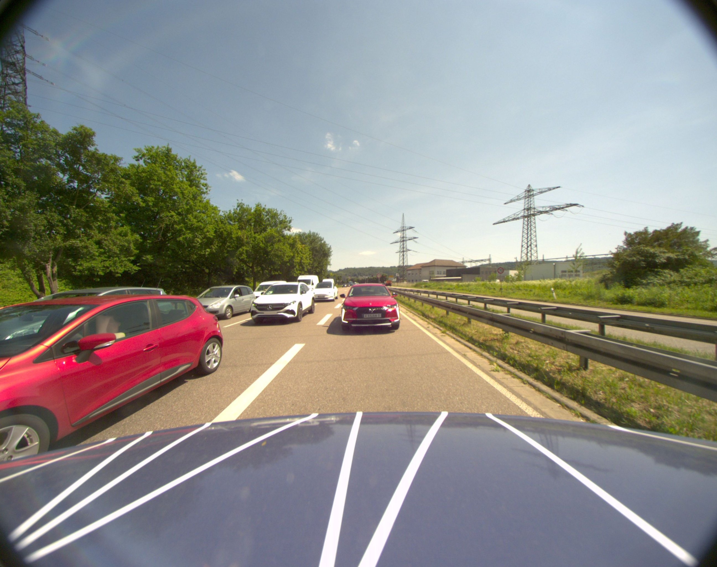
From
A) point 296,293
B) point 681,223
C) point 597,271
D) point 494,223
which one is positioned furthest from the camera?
point 597,271

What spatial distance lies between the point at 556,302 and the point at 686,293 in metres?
6.64

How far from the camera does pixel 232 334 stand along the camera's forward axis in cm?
874

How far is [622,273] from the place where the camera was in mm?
22999

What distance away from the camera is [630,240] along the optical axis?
25.3 m

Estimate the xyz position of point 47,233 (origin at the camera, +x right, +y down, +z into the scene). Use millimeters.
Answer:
(-11877, -2012, 9584)

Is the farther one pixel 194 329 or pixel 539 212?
pixel 539 212

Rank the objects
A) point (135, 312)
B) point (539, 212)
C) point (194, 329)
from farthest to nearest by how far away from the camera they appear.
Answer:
1. point (539, 212)
2. point (194, 329)
3. point (135, 312)

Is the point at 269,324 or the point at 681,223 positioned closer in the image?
the point at 269,324

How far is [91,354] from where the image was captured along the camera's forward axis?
2444mm

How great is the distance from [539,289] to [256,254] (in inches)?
1271

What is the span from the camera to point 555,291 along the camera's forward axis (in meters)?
24.1

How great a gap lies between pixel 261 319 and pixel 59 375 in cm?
718

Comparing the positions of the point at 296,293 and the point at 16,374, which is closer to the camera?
the point at 16,374

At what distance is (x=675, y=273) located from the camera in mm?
20642

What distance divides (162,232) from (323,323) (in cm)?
2261

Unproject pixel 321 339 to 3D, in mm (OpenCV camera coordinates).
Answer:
(-1125, 1573, 7403)

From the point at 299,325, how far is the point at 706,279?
1098 inches

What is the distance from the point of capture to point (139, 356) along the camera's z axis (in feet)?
10.0

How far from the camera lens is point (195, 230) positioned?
82.9 feet

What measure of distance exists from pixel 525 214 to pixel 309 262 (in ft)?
167

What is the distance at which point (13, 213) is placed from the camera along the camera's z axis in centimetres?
823

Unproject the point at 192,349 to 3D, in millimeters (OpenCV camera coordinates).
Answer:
(-2614, 988, 3923)
